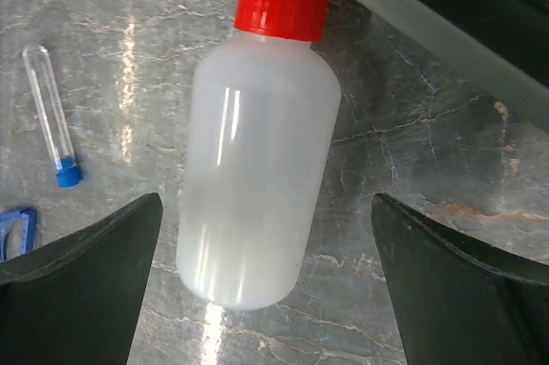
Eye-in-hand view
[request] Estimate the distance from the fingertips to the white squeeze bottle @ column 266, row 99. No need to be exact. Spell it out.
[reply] forty-three millimetres
